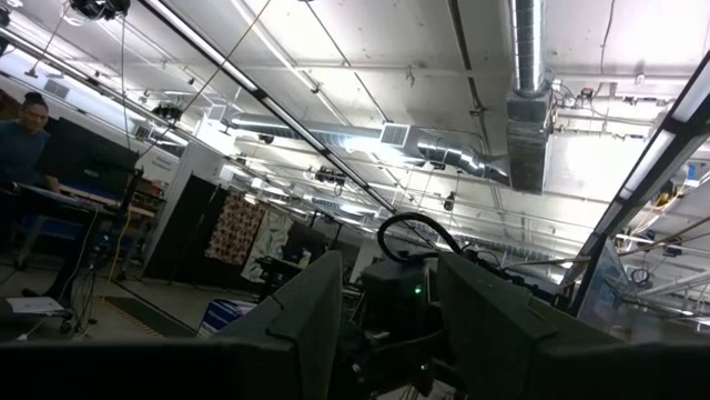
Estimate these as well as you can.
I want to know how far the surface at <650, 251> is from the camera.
Maybe 4314 millimeters.
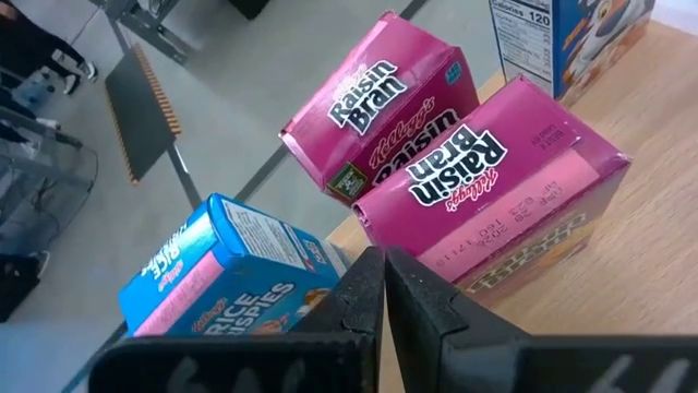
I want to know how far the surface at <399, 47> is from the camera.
Maybe 131 millimeters.
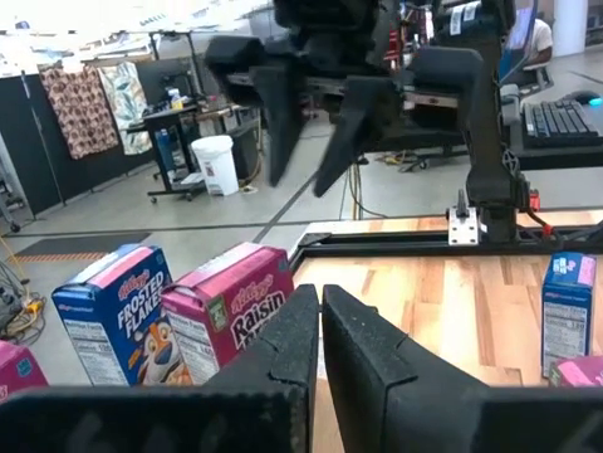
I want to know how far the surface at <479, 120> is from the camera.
Maybe 613 millimeters.
